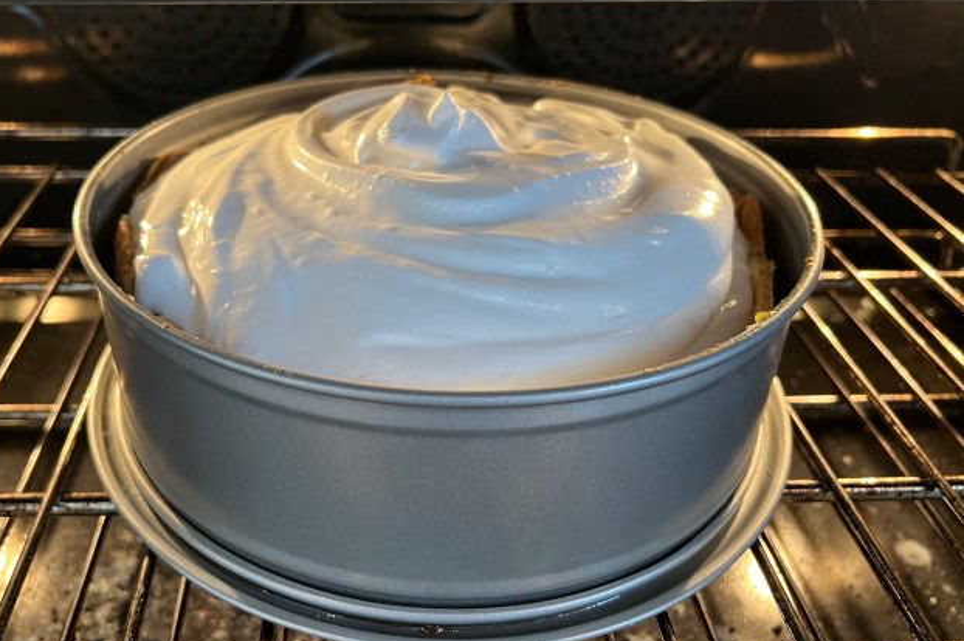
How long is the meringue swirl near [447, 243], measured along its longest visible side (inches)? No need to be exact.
8
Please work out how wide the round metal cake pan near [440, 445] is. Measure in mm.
208
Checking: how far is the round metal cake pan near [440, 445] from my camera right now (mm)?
480
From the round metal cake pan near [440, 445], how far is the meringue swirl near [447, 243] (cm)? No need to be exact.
8
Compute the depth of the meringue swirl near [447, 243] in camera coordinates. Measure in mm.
528
